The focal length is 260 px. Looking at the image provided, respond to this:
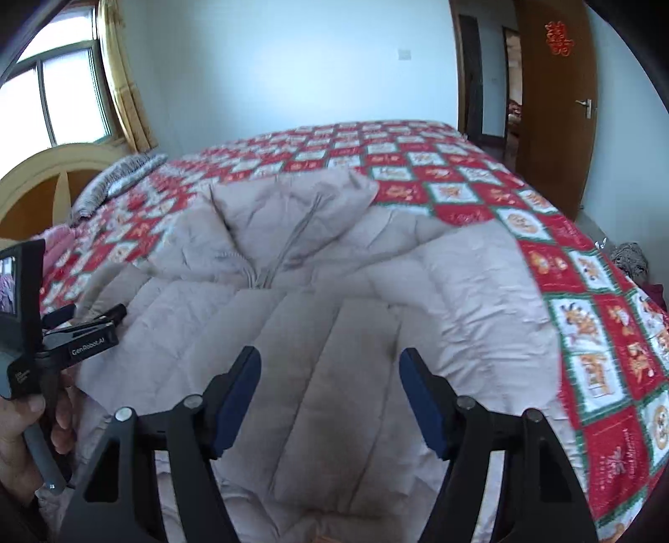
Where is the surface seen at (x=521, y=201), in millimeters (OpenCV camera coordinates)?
(342, -146, 337)

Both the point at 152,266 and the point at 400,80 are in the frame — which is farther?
the point at 400,80

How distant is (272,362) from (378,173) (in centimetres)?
42.5

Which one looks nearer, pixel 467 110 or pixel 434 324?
pixel 434 324

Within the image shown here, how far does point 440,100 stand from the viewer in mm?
1468

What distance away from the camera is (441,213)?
32.8 cm

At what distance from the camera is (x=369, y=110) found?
5.283ft

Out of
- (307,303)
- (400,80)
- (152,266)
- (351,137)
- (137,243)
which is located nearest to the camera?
(307,303)

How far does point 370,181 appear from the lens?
269 millimetres

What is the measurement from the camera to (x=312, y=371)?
0.163 metres

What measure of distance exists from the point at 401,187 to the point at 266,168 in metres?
0.355

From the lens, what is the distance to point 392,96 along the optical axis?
4.938 ft

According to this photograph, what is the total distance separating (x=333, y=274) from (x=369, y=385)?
0.116 m

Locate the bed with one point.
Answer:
[606,333]

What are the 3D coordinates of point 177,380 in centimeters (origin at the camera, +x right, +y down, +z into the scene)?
(-10.8, 7.0, 15.3)

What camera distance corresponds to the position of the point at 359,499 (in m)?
0.100

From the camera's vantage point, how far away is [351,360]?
6.48 inches

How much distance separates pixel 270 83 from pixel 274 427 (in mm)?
2136

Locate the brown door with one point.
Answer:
[556,125]
